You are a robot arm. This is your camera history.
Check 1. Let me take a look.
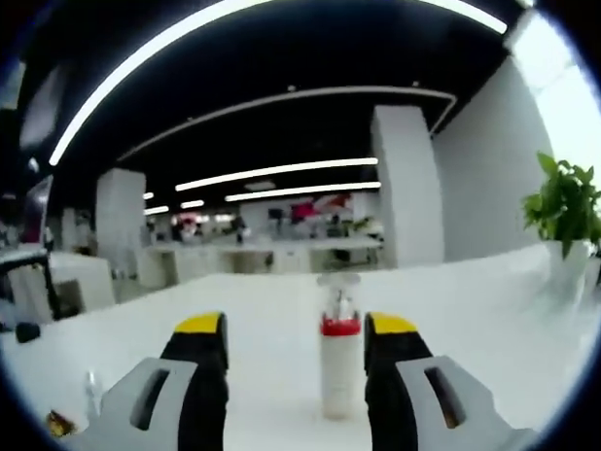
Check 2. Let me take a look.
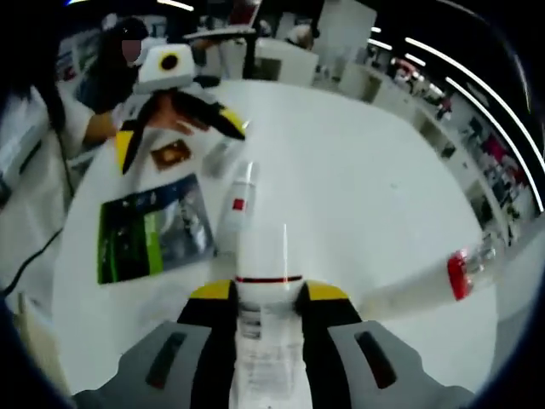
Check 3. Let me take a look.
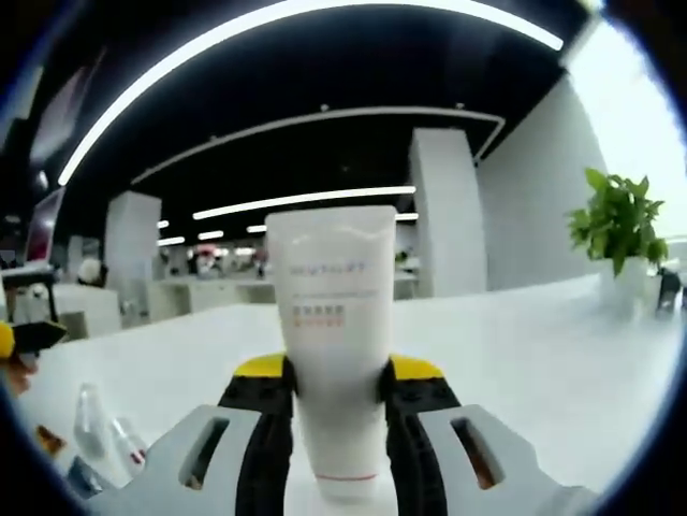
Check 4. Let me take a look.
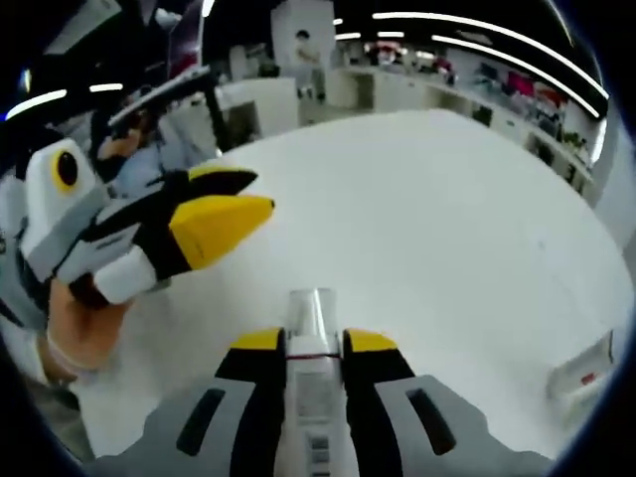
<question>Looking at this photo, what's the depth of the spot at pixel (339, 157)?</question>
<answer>~0.30 m</answer>
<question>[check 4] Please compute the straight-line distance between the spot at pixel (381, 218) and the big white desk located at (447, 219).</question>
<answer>~0.08 m</answer>
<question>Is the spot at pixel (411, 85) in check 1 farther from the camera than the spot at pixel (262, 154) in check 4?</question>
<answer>Yes</answer>
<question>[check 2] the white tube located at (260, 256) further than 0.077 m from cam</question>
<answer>Yes</answer>
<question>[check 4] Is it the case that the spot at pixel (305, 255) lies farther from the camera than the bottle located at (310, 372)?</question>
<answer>Yes</answer>
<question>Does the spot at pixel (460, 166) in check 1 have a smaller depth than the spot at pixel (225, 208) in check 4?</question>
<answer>No</answer>
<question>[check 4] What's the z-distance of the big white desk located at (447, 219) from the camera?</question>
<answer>~0.20 m</answer>
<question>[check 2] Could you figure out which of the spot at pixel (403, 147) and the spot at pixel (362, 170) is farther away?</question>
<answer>The spot at pixel (403, 147)</answer>
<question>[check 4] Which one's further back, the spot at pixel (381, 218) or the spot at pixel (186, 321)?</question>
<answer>The spot at pixel (381, 218)</answer>
